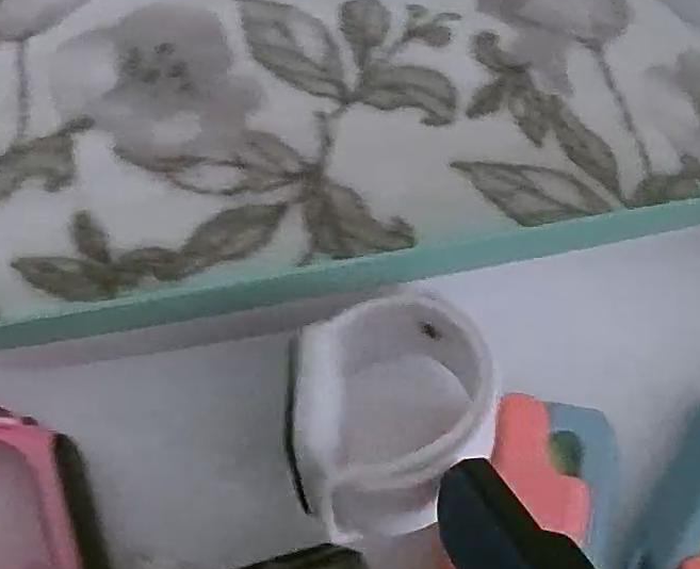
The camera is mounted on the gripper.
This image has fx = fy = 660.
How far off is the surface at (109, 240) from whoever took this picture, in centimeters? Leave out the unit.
18.4
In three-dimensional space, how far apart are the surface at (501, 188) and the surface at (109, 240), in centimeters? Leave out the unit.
12.2
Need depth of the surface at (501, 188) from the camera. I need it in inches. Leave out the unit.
8.0
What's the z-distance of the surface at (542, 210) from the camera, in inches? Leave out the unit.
7.9
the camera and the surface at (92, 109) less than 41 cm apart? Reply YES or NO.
YES.
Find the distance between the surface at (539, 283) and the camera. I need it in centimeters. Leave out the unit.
18.4
